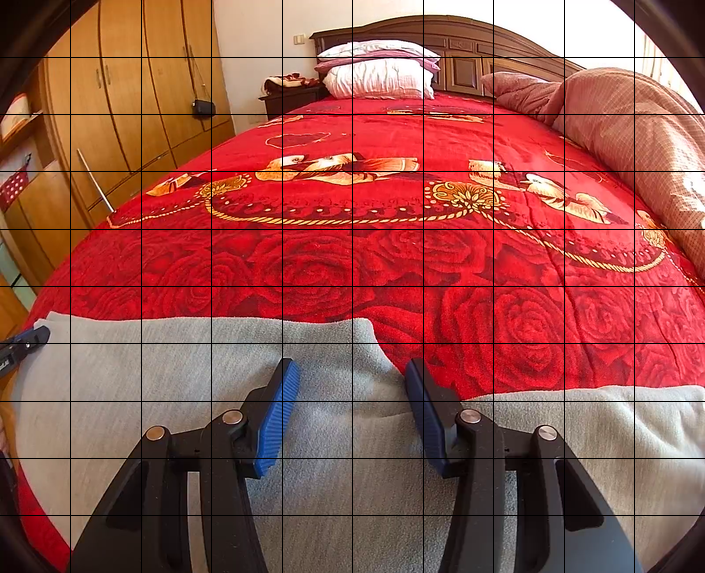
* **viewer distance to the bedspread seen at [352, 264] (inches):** 6
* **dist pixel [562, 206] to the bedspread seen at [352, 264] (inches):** 9
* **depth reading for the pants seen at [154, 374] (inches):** 4
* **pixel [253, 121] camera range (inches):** 75
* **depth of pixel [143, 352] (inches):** 5
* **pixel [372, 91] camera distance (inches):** 40
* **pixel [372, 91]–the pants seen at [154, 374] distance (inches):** 54
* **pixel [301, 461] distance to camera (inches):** 3
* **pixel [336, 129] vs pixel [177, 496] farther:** pixel [336, 129]
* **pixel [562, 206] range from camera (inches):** 8
